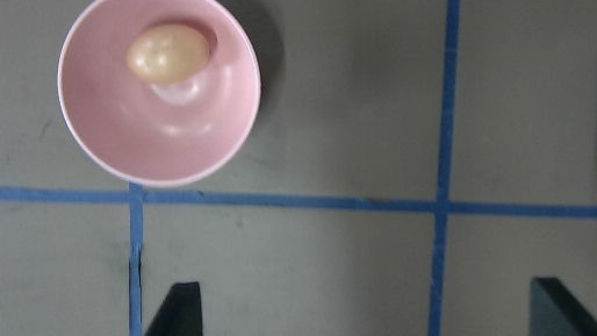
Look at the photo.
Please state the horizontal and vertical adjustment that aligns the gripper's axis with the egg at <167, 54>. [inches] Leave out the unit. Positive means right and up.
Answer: (-4.7, 2.6)
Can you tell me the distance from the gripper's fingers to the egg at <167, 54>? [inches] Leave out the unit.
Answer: 10.4
